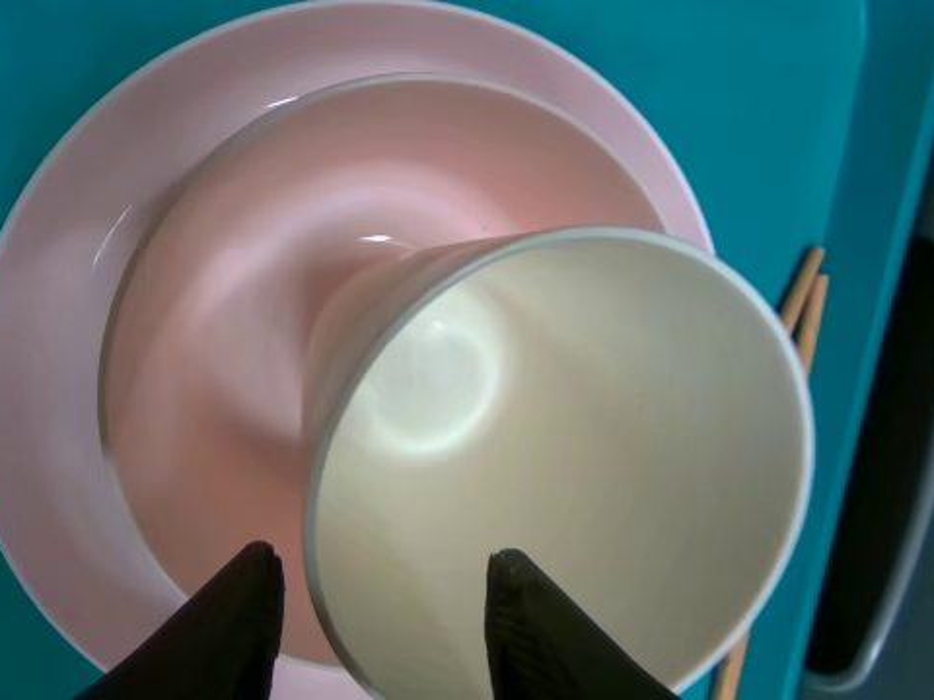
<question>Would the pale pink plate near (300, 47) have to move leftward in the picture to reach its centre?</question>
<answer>no</answer>
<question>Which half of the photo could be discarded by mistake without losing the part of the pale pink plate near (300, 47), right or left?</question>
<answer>right</answer>
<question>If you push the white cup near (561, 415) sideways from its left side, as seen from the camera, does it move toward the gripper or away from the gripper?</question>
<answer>away from the gripper</answer>
